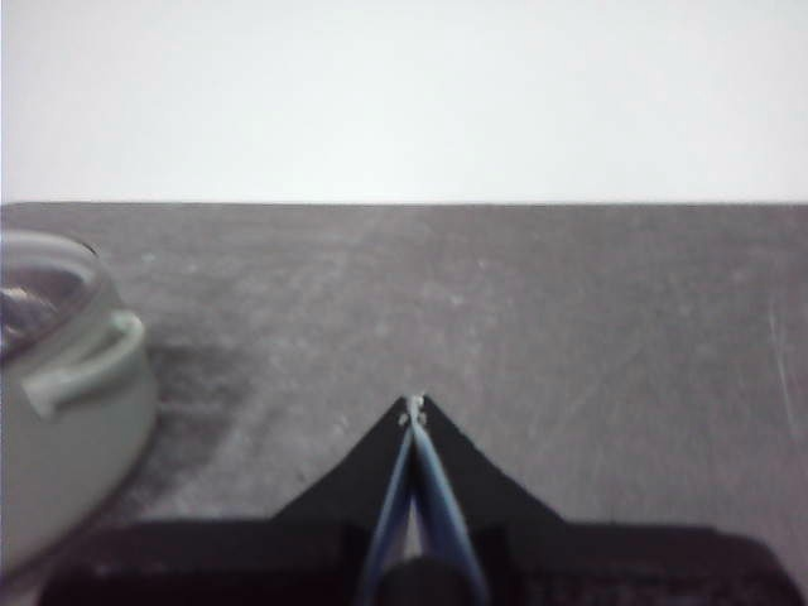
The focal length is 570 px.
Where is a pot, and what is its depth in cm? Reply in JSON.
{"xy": [63, 417], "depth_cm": 30.5}
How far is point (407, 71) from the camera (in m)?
0.739
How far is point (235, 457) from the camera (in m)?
0.402
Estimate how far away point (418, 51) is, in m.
0.724
